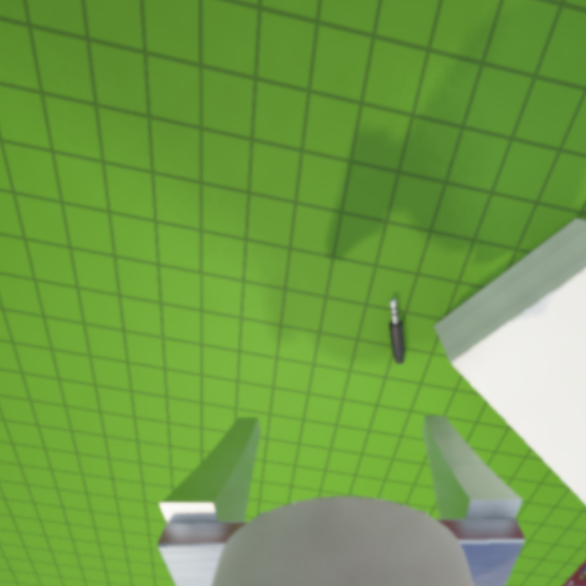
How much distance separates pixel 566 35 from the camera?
0.433 ft

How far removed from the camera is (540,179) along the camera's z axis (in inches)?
5.85

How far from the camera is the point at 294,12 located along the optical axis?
14.9 cm

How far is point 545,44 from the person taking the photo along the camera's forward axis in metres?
0.13

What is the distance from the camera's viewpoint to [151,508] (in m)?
0.28

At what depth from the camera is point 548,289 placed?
0.425ft

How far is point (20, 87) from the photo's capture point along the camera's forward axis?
0.18 m

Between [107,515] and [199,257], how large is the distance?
0.801 feet

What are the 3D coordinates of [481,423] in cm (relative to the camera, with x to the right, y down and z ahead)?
(12.4, 8.7, 19.8)

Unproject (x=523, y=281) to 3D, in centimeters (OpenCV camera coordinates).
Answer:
(10.8, -0.4, 14.7)

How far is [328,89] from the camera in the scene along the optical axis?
0.15 meters
